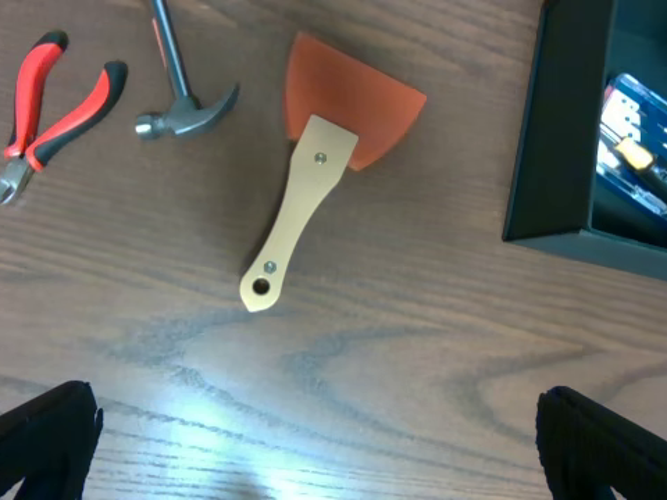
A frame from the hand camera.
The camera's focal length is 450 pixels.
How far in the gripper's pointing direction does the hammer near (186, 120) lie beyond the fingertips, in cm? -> about 21.4cm
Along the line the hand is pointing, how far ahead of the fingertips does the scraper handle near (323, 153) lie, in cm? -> about 21.1cm
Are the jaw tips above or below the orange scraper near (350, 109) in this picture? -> below
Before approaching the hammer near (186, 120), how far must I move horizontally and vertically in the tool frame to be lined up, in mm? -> left: 81mm, then up: 22mm
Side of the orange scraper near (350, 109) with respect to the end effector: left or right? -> right
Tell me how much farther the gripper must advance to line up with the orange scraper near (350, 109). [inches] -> about 9.3in
